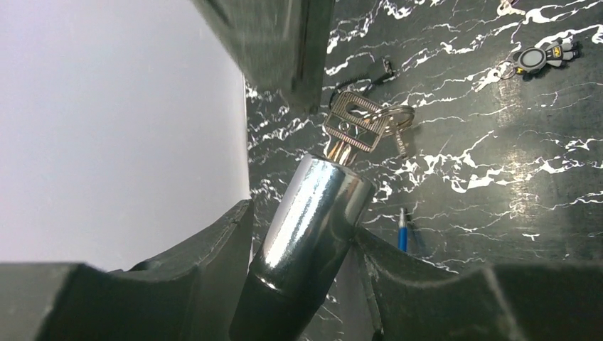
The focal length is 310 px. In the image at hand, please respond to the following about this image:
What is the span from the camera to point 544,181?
1.156 ft

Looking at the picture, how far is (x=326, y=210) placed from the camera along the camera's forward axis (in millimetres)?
90

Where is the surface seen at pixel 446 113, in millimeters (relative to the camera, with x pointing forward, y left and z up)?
(435, -214, 85)

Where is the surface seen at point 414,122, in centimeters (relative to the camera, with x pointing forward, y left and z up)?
(47.0, -18.1, 7.8)

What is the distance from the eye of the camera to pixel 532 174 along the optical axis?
1.181 feet

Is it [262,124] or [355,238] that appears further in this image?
[262,124]

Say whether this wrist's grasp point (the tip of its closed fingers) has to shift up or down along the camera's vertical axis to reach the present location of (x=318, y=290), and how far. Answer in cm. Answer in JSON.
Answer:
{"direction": "down", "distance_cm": 1.8}

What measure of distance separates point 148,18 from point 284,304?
0.775 metres

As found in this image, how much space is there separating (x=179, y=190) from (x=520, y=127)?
0.624 metres

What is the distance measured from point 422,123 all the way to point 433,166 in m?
0.068

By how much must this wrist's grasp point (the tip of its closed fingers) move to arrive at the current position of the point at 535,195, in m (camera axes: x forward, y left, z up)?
(0.208, -0.285, -0.008)

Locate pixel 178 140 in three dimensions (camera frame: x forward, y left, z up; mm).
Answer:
(695, 265, 75)

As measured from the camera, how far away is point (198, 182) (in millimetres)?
716

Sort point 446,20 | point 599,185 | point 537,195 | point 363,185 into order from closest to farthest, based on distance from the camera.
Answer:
1. point 363,185
2. point 599,185
3. point 537,195
4. point 446,20

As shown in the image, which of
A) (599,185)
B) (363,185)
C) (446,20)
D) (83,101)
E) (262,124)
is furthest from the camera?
(262,124)

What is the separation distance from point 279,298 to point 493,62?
0.441 m

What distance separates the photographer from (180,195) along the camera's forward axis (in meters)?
0.681

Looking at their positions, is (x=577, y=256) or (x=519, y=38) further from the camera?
(x=519, y=38)

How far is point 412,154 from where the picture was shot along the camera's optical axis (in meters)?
0.470

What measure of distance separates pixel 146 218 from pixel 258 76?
0.634 meters

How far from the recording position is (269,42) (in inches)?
3.04

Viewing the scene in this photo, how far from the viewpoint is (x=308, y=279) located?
9.1cm

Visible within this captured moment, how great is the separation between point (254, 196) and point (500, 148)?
533mm

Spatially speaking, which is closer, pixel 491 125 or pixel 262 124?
pixel 491 125

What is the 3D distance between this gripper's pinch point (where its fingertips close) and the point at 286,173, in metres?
0.531

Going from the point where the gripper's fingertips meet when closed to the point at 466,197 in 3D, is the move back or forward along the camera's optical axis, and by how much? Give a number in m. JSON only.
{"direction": "forward", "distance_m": 0.262}

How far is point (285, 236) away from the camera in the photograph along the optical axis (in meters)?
0.089
